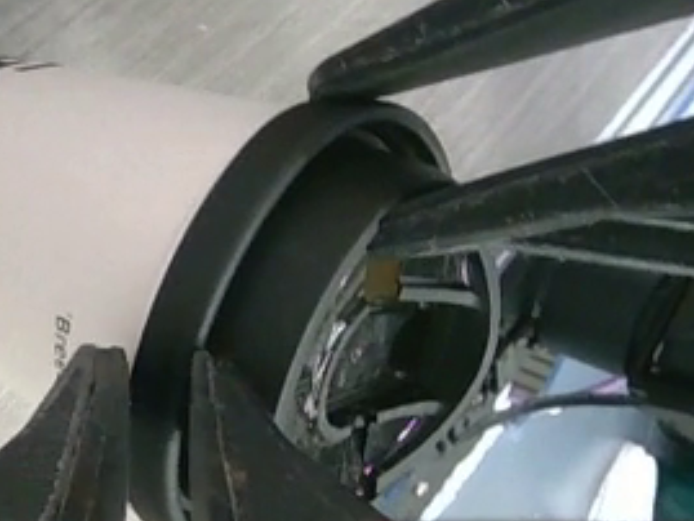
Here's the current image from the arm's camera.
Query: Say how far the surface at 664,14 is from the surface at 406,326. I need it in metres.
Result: 0.068 m
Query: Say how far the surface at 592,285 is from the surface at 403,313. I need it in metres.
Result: 0.397 m
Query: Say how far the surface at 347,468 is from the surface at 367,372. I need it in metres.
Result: 0.016 m
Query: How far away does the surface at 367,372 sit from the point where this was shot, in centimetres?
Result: 17.2 cm
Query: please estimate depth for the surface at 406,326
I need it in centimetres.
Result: 17.8 cm
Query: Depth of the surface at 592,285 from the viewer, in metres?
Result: 0.555 m
